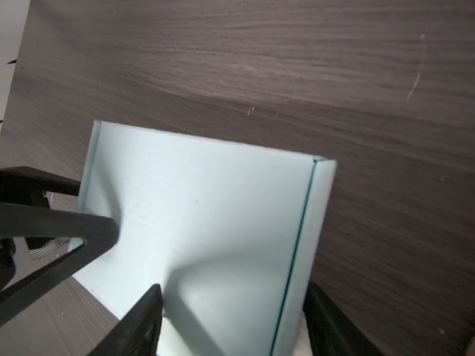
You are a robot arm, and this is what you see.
<question>In which lateral direction, left or right, does the box at pixel (209,215) sit relative to the gripper?</question>
<answer>left</answer>
<question>How far should the end effector advance along its axis to be level with the box at pixel (209,215) (cm)?</question>
<answer>0.9</answer>
